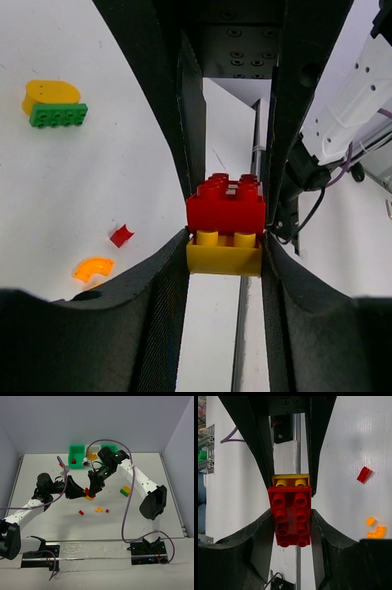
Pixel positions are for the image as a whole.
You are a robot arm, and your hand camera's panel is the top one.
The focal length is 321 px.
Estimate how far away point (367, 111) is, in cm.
40.6
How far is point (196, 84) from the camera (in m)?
0.145
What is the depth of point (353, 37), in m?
0.668
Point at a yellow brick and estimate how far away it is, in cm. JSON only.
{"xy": [223, 257], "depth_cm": 13.1}
